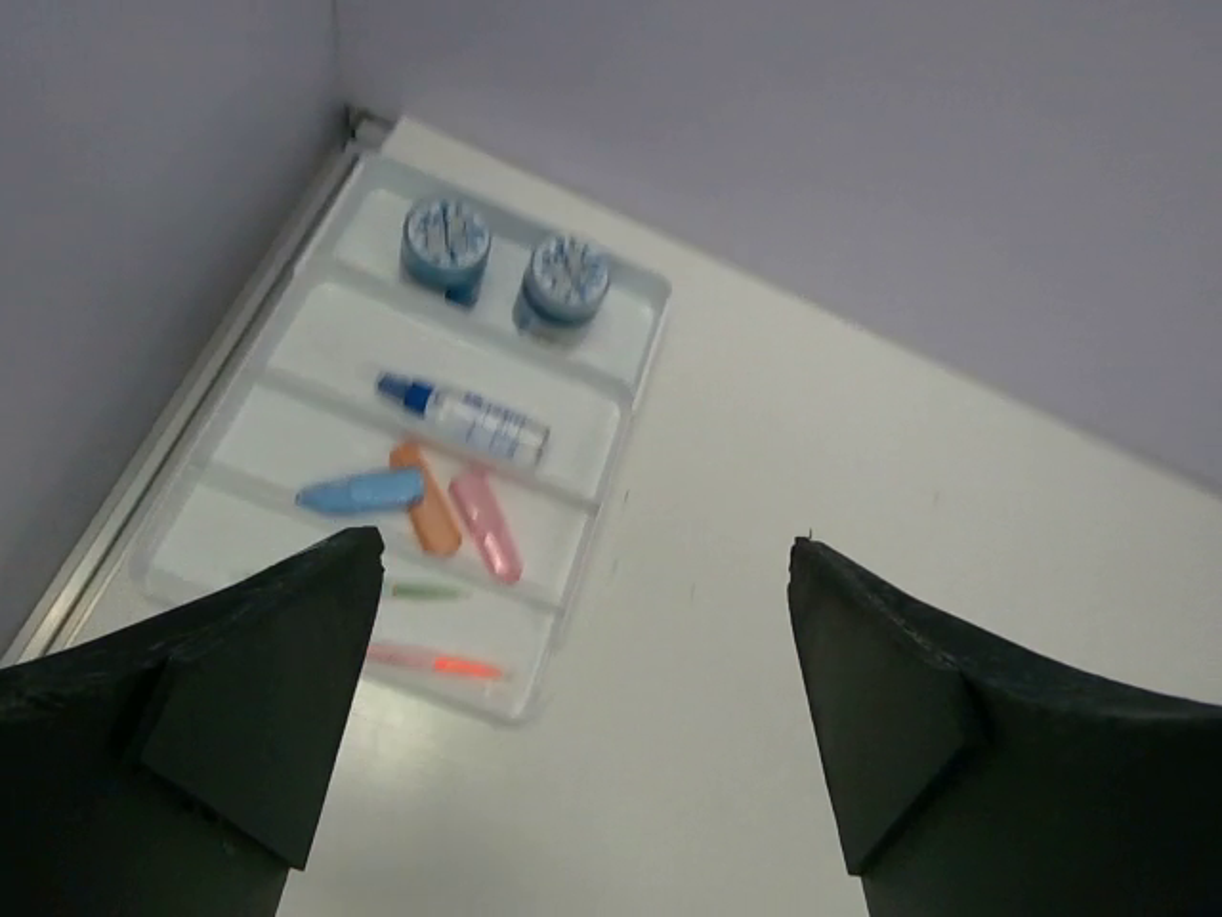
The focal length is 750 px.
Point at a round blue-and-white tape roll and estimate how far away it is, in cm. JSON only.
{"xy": [447, 235], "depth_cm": 53.7}
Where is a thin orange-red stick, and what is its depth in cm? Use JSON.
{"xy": [440, 665], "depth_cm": 49.7}
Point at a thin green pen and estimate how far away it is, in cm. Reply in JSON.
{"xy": [424, 589], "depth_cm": 51.1}
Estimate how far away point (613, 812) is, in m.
0.499
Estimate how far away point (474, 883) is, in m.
0.460
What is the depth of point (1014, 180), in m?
0.544
